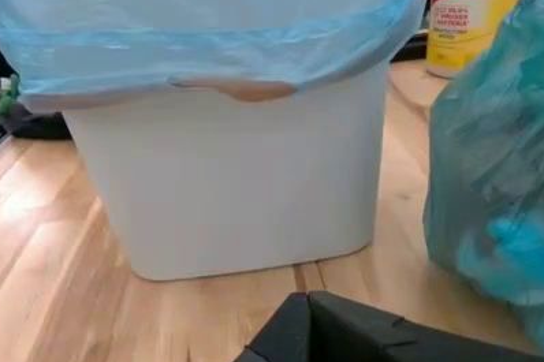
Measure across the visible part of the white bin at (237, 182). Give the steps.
Actual size: about 17.3 cm
Edge pixels: (100, 194), (379, 159)
Size in the image = sqrt((379 - 100)^2 + (194 - 159)^2) = 281 px
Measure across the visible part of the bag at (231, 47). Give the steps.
Actual size: about 19.6 cm
Edge pixels: (0, 47), (401, 47)
Size in the image = 401 - 0 = 401 px
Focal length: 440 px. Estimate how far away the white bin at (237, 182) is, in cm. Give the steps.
Depth = focal length * actual size / size in the image = 440 * 17.3 / 281 = 27.1 cm
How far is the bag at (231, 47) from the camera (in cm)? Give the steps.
Depth = focal length * actual size / size in the image = 440 * 19.6 / 401 = 21.5 cm
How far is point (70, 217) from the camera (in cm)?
41.1
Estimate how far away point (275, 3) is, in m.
0.198
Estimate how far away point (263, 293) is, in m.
0.297
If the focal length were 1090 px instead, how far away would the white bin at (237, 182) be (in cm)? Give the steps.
Depth = focal length * actual size / size in the image = 1090 * 17.3 / 281 = 67.1 cm
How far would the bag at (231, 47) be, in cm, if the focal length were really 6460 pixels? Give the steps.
Depth = focal length * actual size / size in the image = 6460 * 19.6 / 401 = 315.8 cm
